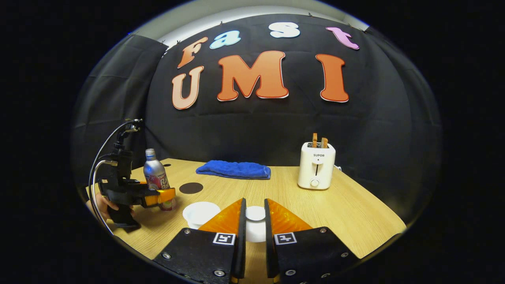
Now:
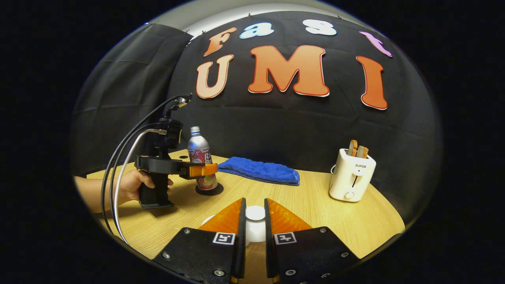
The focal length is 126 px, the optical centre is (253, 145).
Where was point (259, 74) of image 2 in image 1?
[225, 83]
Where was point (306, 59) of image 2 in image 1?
[267, 64]
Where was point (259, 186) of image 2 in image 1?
[234, 183]
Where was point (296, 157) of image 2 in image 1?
[267, 154]
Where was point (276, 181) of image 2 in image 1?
[248, 177]
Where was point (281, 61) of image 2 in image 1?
[245, 69]
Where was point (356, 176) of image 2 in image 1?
[317, 165]
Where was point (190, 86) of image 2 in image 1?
[166, 98]
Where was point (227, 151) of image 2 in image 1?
[204, 155]
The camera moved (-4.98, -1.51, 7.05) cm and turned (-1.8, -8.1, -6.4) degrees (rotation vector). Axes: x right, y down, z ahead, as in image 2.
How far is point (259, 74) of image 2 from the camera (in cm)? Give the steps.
Match in image 1: (225, 83)
Lens distortion: too large to triangulate
Depth ≈ 54.3 cm
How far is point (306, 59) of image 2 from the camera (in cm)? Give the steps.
Match in image 1: (267, 64)
Lens distortion: too large to triangulate
Depth ≈ 40.9 cm
